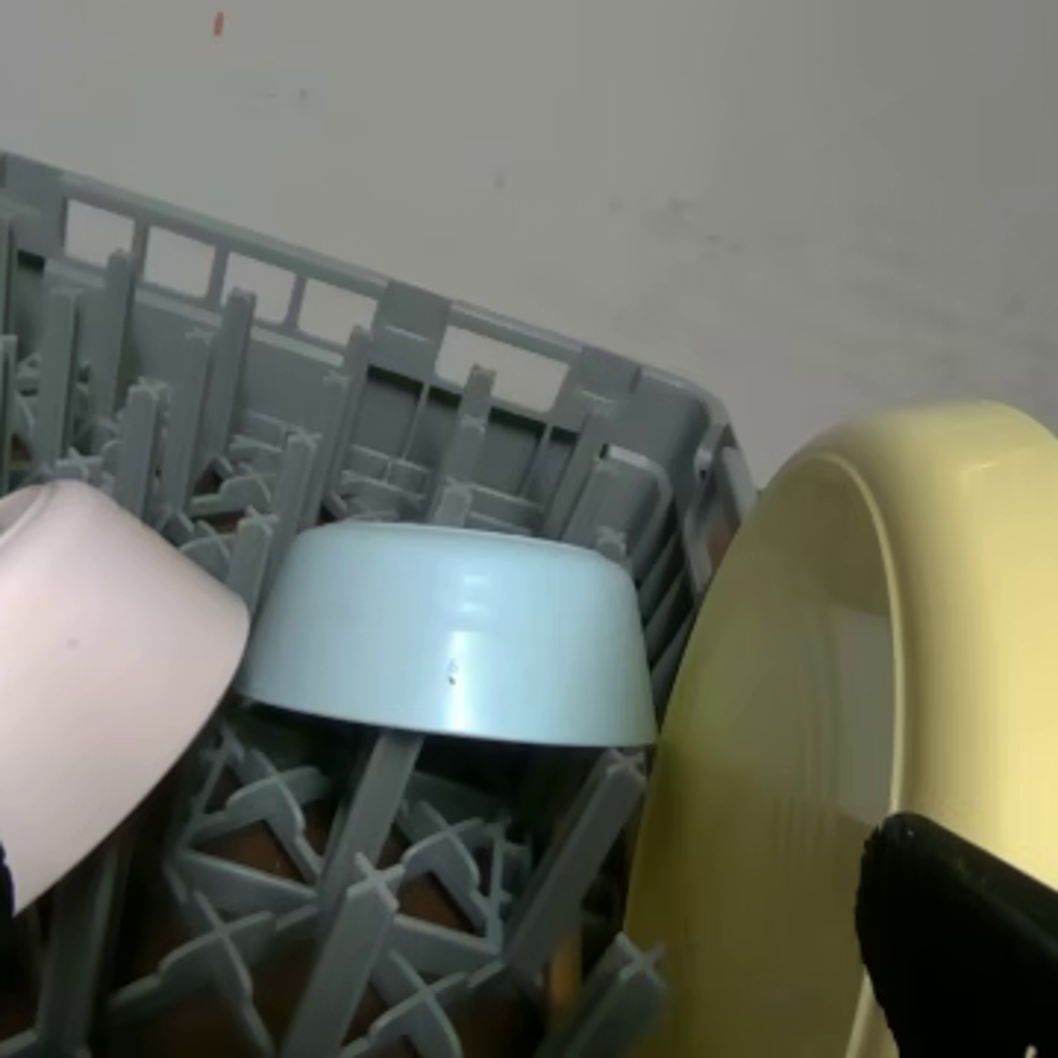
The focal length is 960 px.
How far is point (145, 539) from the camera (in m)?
0.209
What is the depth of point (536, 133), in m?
0.535
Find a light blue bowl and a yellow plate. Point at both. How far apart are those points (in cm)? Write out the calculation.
Light blue bowl: at (433, 630), depth ≈ 22.3 cm
Yellow plate: at (983, 692), depth ≈ 14.2 cm
Difference in the image plane ≈ 8.1 cm
Depth difference = 22.3 - 14.2 = 8.1 cm
Total distance = √(difference in the image plane² + depth difference²) = √(8.1² + 8.1²) = 11.5 cm
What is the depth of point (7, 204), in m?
0.446
